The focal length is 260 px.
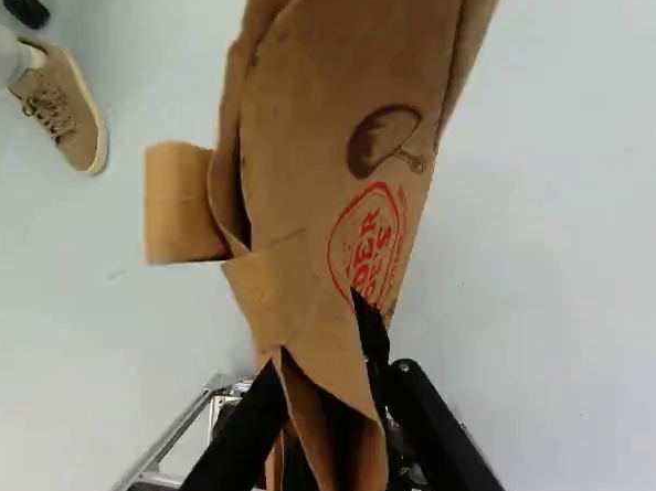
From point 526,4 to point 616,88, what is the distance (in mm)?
281

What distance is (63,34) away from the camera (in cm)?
68.8

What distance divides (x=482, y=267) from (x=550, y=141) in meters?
0.32

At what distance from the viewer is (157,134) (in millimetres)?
671

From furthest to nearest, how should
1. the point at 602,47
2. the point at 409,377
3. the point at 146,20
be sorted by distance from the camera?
1. the point at 146,20
2. the point at 602,47
3. the point at 409,377

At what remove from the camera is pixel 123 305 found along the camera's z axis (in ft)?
2.29

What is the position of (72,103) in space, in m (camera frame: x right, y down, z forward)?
(-0.567, -0.316, 0.610)

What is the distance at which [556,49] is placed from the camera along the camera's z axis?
22.19 inches

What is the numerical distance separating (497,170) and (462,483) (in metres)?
0.66

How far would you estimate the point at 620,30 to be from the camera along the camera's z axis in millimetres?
547

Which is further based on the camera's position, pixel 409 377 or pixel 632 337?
pixel 632 337

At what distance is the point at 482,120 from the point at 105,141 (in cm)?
89.7

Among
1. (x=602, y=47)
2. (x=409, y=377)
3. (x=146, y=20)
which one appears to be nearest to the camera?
(x=409, y=377)

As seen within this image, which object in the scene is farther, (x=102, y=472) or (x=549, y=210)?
(x=102, y=472)

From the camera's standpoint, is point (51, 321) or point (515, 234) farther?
point (51, 321)

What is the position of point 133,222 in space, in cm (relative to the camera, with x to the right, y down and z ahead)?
(-48.7, -5.8, 68.7)

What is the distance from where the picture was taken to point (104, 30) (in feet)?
2.22

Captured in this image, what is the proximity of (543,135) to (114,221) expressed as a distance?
1051 millimetres

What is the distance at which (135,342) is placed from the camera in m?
0.70

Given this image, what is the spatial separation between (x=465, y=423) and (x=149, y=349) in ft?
2.68

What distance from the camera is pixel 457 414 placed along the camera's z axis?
2.004 ft

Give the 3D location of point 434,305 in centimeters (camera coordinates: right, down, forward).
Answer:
(25.3, 14.1, 60.8)

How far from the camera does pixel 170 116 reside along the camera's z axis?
2.188 feet
